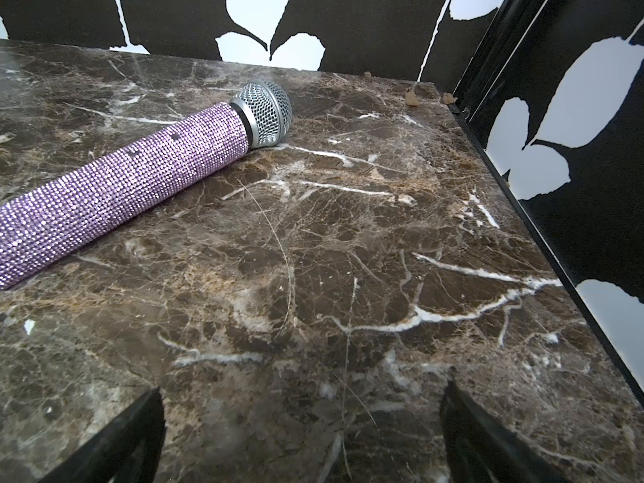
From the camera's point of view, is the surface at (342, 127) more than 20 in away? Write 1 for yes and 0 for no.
0
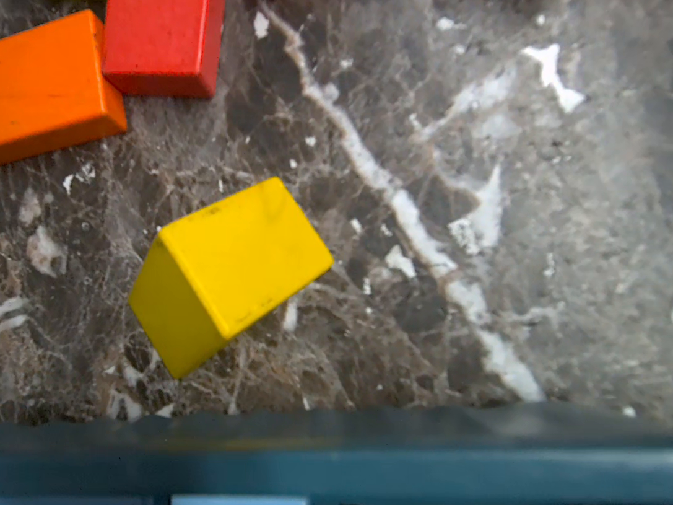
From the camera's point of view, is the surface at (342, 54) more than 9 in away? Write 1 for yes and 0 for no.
0
